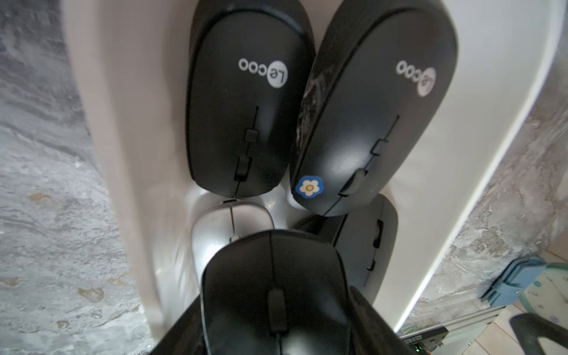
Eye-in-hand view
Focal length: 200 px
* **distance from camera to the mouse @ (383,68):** 68 millimetres.
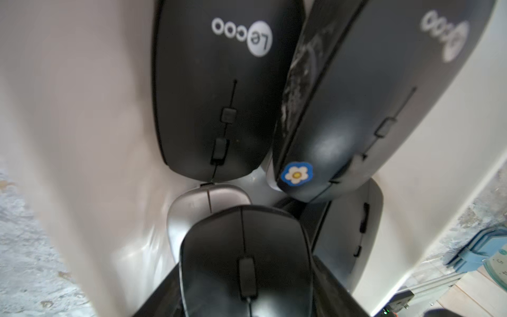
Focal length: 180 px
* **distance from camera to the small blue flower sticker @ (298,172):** 73 millimetres.
